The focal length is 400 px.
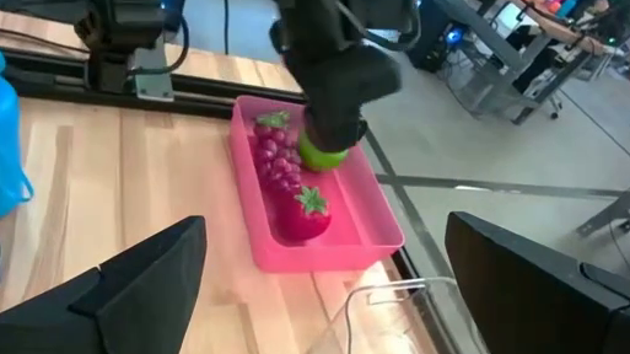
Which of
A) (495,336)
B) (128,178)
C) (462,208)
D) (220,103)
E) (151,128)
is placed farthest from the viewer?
(462,208)

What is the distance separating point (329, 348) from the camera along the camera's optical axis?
0.440 metres

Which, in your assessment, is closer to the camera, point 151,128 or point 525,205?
point 151,128

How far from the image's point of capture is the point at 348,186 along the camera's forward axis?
2.030 feet

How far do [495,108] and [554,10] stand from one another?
83.5cm

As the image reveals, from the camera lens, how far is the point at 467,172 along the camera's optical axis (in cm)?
261.0

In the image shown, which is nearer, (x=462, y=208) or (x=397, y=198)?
(x=397, y=198)

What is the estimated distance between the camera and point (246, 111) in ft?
1.904

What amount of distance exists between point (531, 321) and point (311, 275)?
1.403 feet

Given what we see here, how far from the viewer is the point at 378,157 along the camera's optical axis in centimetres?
230.0

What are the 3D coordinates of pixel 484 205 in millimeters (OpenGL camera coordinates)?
(1008, -170, -2427)

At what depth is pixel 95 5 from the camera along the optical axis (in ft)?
1.407

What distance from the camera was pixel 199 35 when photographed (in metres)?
2.386

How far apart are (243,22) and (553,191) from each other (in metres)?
2.529

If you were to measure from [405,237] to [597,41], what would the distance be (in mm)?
2388

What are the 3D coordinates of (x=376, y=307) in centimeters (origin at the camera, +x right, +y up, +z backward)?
(7.6, -16.3, -50.5)

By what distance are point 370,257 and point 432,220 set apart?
1711mm

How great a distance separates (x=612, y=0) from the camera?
3003mm

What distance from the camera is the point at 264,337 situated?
416 millimetres

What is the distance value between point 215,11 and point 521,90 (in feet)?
8.303

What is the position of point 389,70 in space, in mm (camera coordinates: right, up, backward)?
(51, 73, -275)

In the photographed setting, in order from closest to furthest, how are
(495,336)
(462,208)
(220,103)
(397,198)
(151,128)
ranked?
(495,336) < (151,128) < (220,103) < (397,198) < (462,208)

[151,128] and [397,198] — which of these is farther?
[397,198]
